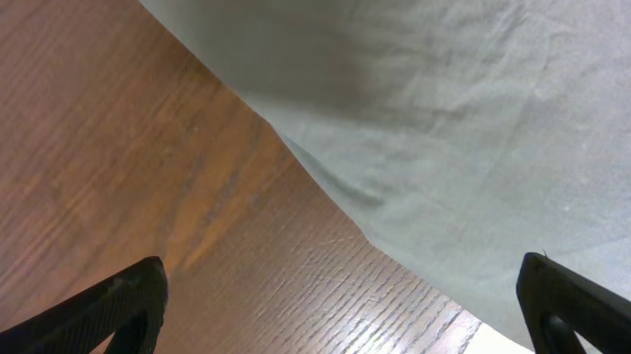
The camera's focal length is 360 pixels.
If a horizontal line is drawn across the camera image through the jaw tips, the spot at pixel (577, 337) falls below it.
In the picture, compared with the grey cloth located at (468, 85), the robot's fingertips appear lower.
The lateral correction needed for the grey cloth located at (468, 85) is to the right.
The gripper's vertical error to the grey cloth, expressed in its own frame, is 3cm up.
